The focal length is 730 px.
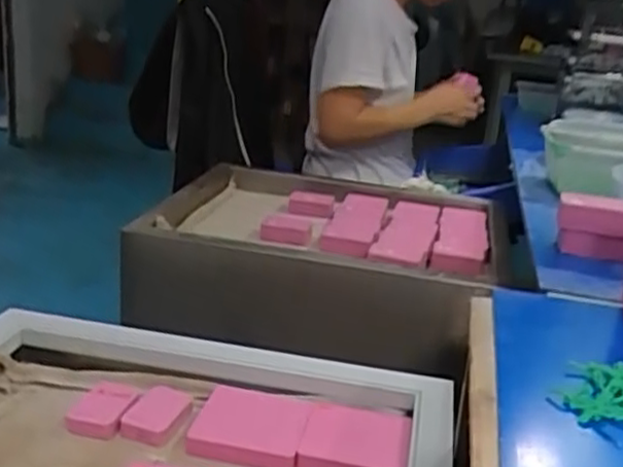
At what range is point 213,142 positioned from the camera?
1.318 meters

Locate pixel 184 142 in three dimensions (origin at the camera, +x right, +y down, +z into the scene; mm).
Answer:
(-229, -165, 1327)

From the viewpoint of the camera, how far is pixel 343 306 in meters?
0.890

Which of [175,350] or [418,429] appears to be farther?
[175,350]

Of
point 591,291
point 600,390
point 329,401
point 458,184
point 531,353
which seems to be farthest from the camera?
point 458,184

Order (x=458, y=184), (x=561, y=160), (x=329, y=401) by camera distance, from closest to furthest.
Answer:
1. (x=329, y=401)
2. (x=561, y=160)
3. (x=458, y=184)

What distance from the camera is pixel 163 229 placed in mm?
941

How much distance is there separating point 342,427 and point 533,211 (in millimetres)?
369

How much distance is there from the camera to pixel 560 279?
0.663 meters

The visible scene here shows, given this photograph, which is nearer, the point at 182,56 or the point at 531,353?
the point at 531,353

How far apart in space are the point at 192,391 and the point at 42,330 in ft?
0.573

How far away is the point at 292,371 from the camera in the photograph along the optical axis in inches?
30.14

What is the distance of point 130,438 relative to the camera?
686 mm

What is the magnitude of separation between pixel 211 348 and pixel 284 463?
0.172 metres

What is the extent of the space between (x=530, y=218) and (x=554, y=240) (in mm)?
126

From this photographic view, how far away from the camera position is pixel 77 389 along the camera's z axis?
0.755m

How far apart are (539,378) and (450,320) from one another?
0.401 m

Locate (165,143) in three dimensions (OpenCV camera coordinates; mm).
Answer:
(-274, -169, 1378)

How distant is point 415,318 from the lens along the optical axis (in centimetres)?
87.6

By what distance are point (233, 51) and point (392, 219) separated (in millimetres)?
434

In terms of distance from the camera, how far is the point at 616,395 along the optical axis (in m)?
0.438

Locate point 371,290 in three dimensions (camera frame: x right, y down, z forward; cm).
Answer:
(7.3, 6.9, 88.2)

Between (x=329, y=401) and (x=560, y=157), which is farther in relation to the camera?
(x=560, y=157)
